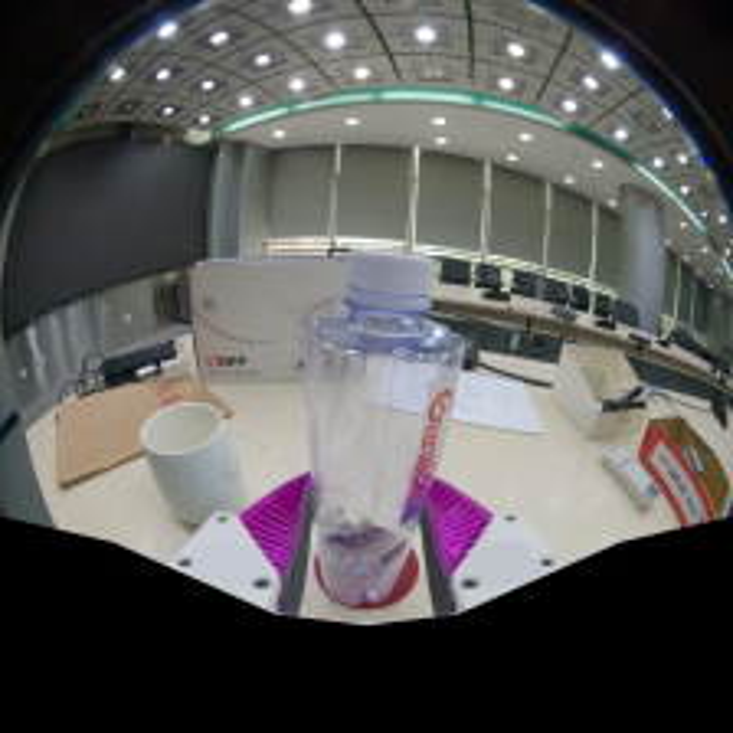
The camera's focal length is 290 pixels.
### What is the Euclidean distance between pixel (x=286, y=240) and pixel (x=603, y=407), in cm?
537.5 cm

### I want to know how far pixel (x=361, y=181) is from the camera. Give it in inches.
169.7 in

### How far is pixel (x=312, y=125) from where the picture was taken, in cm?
302.7 cm

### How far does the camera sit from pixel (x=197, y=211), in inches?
131.2 in

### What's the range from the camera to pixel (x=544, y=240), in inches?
170.9 in

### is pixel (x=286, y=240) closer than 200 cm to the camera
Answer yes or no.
no

